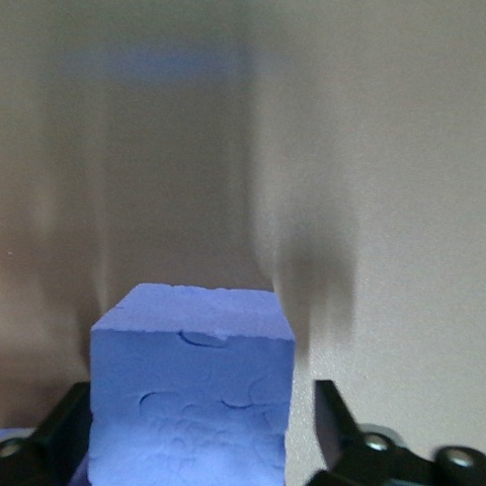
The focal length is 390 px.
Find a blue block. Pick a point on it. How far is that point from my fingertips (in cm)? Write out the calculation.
Where the fingertips would meet: at (205, 387), depth ≈ 16.4 cm
Blue block: at (193, 385), depth ≈ 11.5 cm
Ahead = object depth - fingertip depth = 11.5 - 16.4 = -4.9 cm
Right of the fingertips ≈ 0.0 cm
Down from the fingertips ≈ -1.8 cm
Straight-line distance = √(ahead² + right² + down²) = √((-4.9)² + 0.0² + (-1.8)²) = 5.2 cm
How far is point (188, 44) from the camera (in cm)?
15.8
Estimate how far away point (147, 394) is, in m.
0.12
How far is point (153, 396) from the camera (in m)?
0.12
